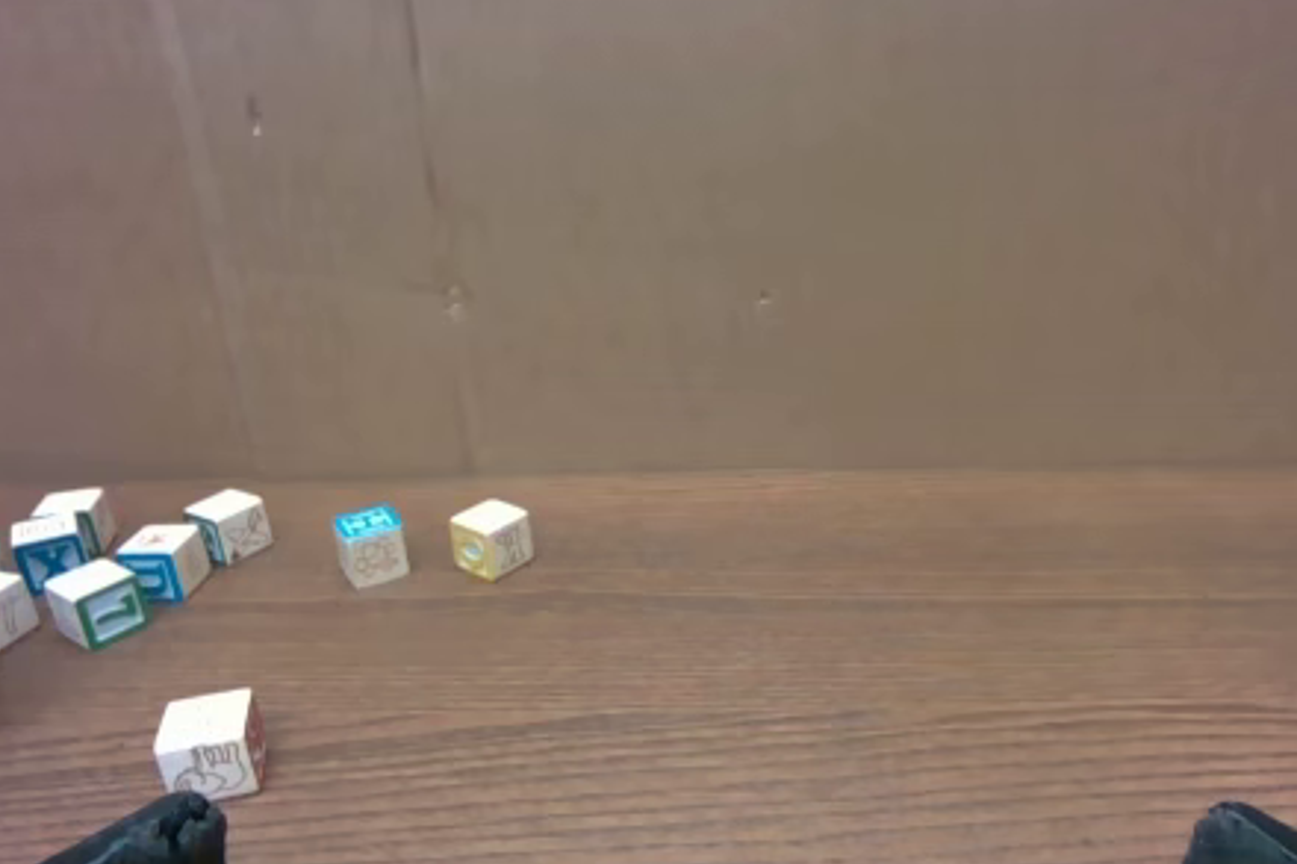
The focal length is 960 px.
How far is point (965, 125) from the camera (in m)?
0.551
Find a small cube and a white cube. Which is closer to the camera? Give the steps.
Small cube: pixel (98, 608), depth ≈ 45.3 cm
White cube: pixel (228, 517), depth ≈ 52.3 cm
Depths: 45.3 < 52.3
Answer: small cube
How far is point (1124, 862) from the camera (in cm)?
32.6
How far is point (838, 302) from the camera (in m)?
0.595
